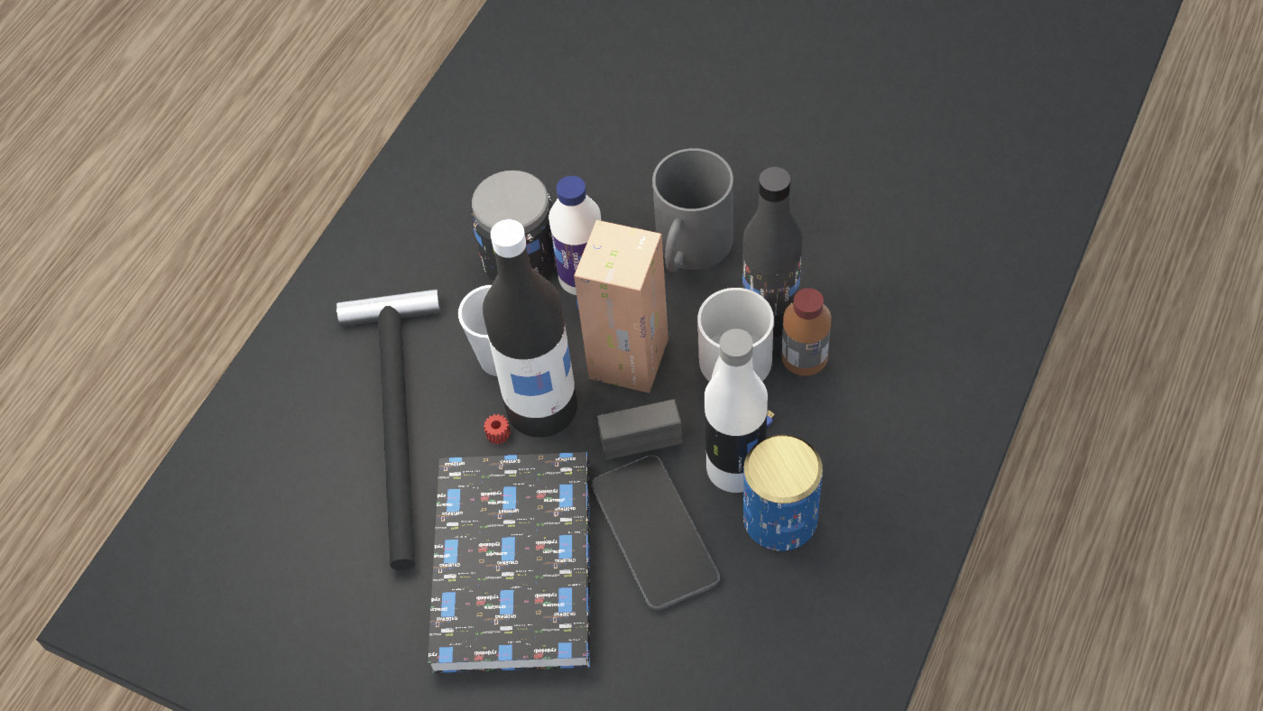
the hammer at x=393, y=405 distance from the mug at x=692, y=189: 0.41m.
the box at x=622, y=305 depth from viewpoint: 1.54m.
depth to the mug at x=692, y=189: 1.76m.
distance to the surface at x=1094, y=240 minus distance to the gear at x=497, y=429: 0.85m.
distance camera to the hammer at x=393, y=405: 1.64m.
camera depth of the surface at x=704, y=551: 1.55m.
spatial distance the box at x=622, y=305 to the gear at x=497, y=429: 0.20m.
the surface at x=159, y=236 distance to camera: 2.58m.
